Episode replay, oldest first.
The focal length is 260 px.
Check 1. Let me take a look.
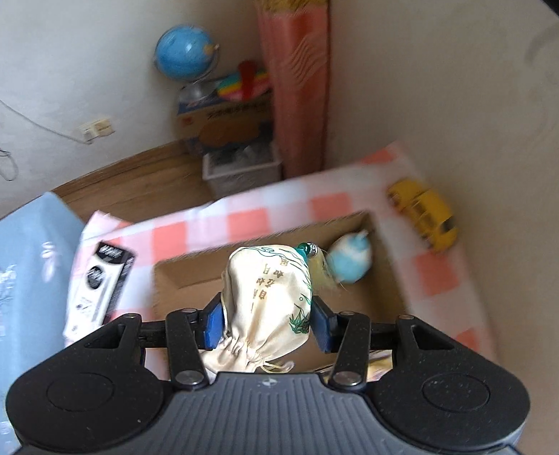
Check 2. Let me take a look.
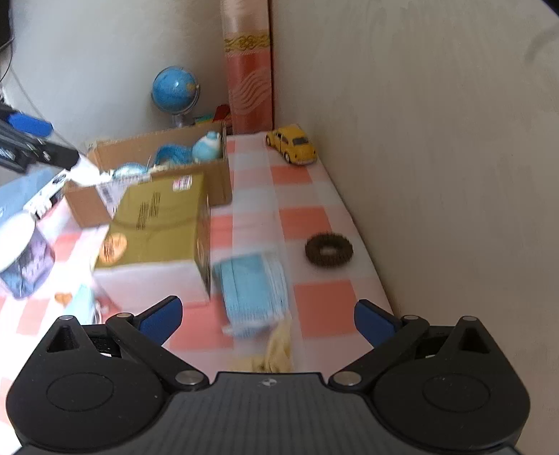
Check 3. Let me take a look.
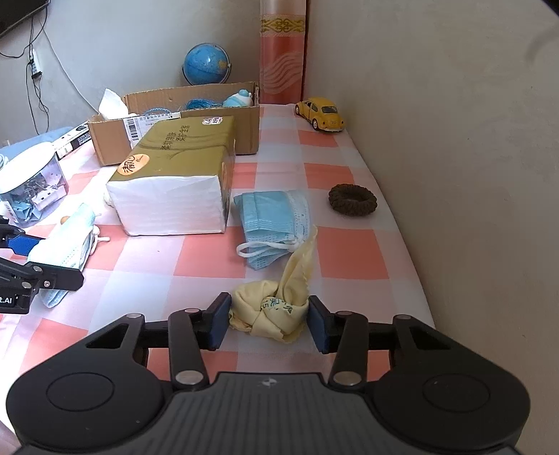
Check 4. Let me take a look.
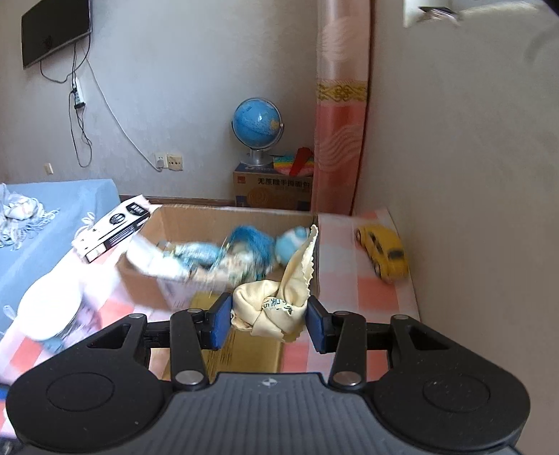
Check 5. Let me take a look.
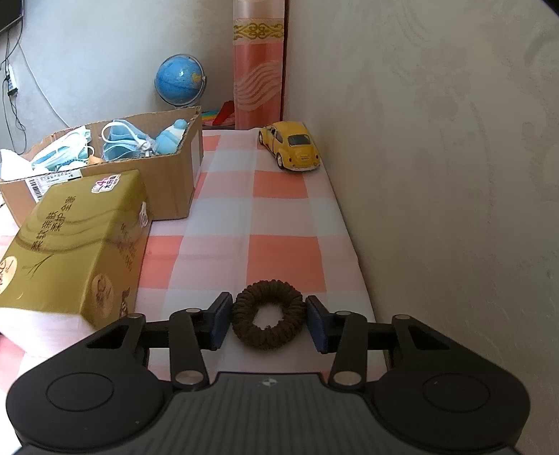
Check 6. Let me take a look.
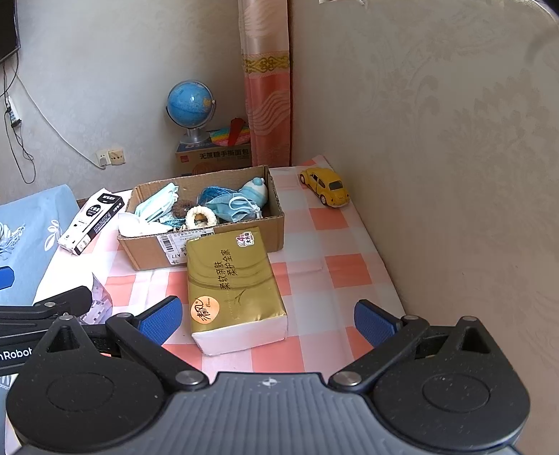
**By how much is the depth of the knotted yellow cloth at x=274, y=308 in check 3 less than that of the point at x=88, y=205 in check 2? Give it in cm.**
15.7 centimetres.

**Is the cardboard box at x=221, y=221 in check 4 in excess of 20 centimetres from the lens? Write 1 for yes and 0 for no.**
1

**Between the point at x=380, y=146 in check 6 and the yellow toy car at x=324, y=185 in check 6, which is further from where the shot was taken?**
The yellow toy car at x=324, y=185 in check 6.

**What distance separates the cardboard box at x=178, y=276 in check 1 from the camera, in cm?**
27.3 centimetres.

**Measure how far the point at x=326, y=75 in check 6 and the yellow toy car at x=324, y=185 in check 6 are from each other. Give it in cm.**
26.2 centimetres.

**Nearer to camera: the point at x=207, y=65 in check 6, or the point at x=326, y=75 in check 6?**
The point at x=326, y=75 in check 6.

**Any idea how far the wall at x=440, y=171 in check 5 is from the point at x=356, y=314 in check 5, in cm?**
7.8 centimetres.

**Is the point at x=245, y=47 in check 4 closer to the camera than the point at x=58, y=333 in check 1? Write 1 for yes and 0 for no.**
0

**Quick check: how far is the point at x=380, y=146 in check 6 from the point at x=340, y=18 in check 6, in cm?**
26.4 centimetres.

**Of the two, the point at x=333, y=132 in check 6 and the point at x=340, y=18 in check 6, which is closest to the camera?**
The point at x=340, y=18 in check 6.

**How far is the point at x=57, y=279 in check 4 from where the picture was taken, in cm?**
24.0 centimetres.

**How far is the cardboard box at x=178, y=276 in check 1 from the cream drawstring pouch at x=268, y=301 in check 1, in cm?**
18.8 centimetres.

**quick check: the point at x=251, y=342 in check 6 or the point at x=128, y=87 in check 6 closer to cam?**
The point at x=251, y=342 in check 6.

